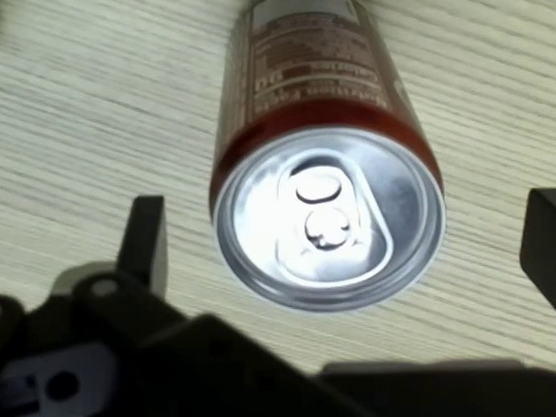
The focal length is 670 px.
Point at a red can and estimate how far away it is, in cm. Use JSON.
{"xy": [325, 181], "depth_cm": 15.0}
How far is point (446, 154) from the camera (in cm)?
26.3
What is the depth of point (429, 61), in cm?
24.4
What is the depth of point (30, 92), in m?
0.259
